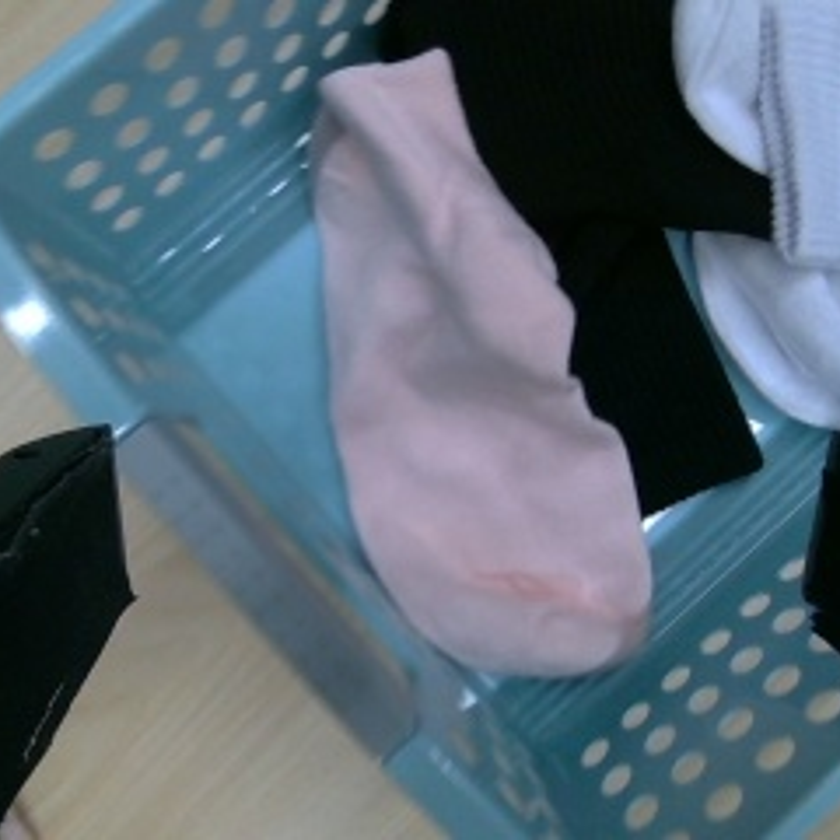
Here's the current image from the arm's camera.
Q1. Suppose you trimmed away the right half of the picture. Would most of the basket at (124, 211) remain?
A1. Yes.

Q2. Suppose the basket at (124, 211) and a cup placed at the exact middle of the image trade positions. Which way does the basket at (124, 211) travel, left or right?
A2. Right.

